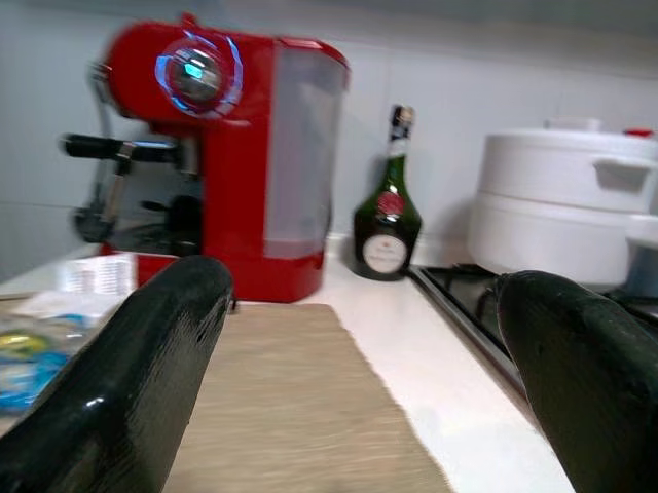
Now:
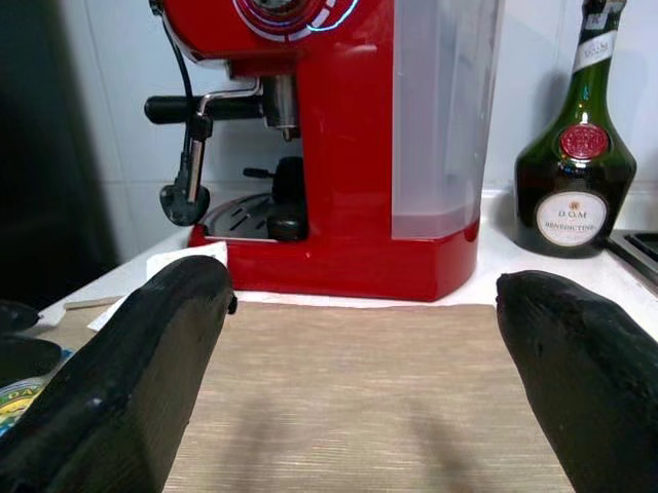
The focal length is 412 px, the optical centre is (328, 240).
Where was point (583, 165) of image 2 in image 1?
[392, 219]
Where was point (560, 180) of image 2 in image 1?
[378, 227]
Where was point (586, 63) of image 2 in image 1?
[393, 155]
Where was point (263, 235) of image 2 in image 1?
[165, 252]
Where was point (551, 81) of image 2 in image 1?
[375, 162]
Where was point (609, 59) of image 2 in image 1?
[404, 155]
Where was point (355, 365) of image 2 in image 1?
[235, 334]
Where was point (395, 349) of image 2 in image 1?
[262, 326]
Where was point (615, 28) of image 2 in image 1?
[407, 137]
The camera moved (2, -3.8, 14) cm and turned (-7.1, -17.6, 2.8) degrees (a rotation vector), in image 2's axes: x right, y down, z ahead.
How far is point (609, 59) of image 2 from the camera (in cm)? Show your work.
Same point in image 1: (404, 155)
Lens distortion: small
With the camera's turn undone = (404, 155) rotated by (7.1, 17.6, -2.8) degrees = (547, 79)
Parallax in x = 547 - 609 = -62 px
Pixels from centre = 547 - 328 = 219 px
Depth = (focal length × move right - pixels from centre × move ahead) / parallax = (412 × 2 - 219 × 14) / (-62) = (824 - 3066) / (-62) = -2242 / (-62) = 36.2 cm
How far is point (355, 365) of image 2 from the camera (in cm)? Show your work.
Same point in image 1: (235, 334)
Lens distortion: small
With the camera's turn undone = (235, 334) rotated by (7.1, 17.6, -2.8) degrees = (367, 281)
Parallax in y = 281 - 365 = -84 px
Pixels from centre = 281 - 240 = 41 px
Depth = (focal length × move down - pixels from centre × move ahead) / parallax = (412 × (-3.8) - 41 × 14) / (-84) = (-1565.6 - 574) / (-84) = -2139.6 / (-84) = 25.5 cm
